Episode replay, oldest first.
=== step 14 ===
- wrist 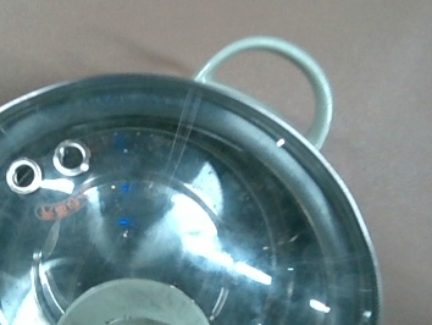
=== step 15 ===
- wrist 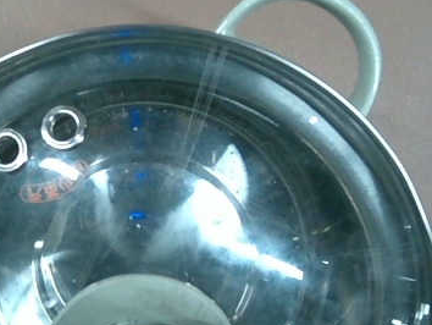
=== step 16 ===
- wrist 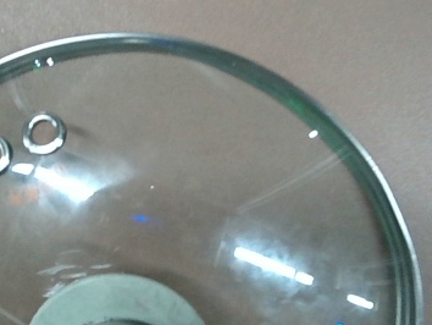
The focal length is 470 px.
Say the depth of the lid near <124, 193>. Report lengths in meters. 0.192
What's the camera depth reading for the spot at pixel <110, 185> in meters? 0.191
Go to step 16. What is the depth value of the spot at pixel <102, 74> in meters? 0.186
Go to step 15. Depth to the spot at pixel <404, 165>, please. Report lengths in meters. 0.339
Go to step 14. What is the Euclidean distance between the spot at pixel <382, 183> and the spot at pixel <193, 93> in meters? 0.222
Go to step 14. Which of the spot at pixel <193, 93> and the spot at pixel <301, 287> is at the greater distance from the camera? spot at pixel <301, 287>
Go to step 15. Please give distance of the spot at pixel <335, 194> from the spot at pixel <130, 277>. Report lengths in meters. 0.096
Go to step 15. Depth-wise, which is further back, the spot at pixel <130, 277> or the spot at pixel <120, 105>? spot at pixel <120, 105>
